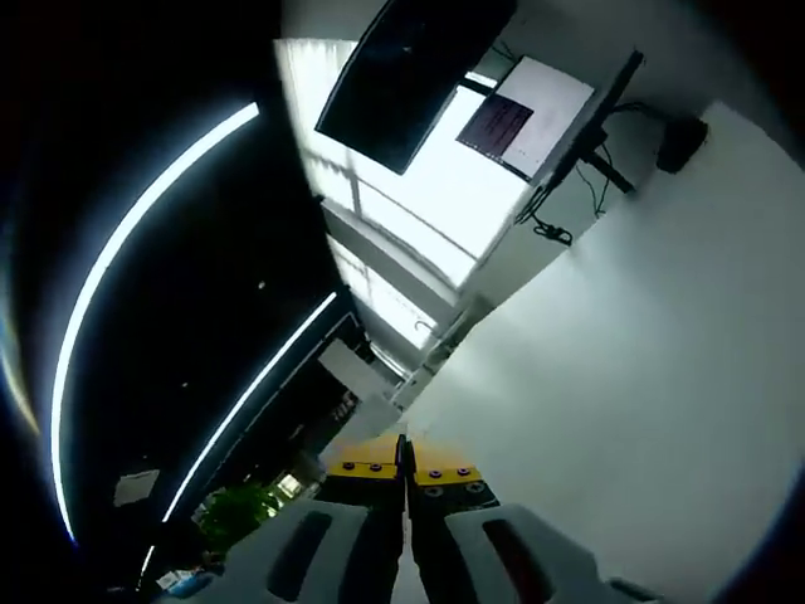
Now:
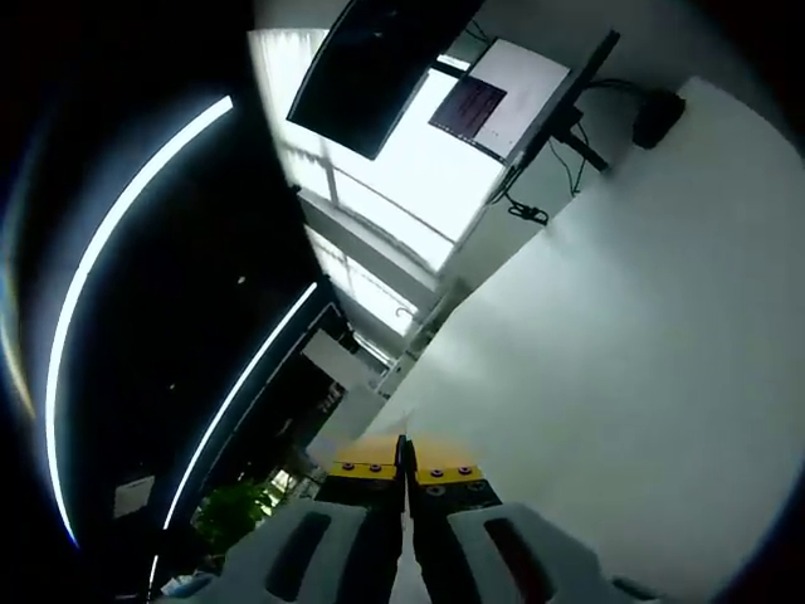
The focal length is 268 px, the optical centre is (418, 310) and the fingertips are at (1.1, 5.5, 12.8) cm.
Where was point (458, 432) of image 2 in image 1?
[478, 448]
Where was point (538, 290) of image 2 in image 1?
[563, 311]
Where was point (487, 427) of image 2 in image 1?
[507, 444]
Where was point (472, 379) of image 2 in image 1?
[491, 395]
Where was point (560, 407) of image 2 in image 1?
[579, 425]
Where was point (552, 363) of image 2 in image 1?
[574, 383]
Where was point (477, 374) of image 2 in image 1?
[496, 391]
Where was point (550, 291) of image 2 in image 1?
[574, 313]
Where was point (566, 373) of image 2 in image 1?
[587, 393]
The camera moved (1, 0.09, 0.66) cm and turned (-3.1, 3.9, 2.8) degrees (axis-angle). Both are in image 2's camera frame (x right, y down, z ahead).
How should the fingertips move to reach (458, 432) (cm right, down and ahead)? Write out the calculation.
In image 1: (478, 448)
Lens distortion: too large to triangulate
Depth by eye ≈ 24.5 cm
Right of the camera ≈ 4.0 cm
Down from the camera ≈ 12.2 cm
From the fingertips = (right, down, depth) - fingertips = (4.0, 12.2, 24.5) - (1.1, 5.5, 12.8) = (2.9, 6.7, 11.7) cm
Would the fingertips close on that exact spot? no
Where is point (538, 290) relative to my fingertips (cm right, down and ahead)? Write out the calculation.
In image 1: (563, 311)
Lens distortion: small
Corrected for the turn = (563, 311) rotated by (3.1, -3.9, -2.8) degrees = (540, 290)
Shift in x = 540 - 538 = 2 px, too small to triangulate
Depth by eye ≈ 31.6 cm
Right of the camera ≈ 15.4 cm
Down from the camera ≈ -2.6 cm
From the fingertips = (right, down, depth) - fingertips = (15.4, -2.6, 31.6) - (1.1, 5.5, 12.8) = (14.3, -8.1, 18.8) cm
Would the fingertips close on that exact spot? no
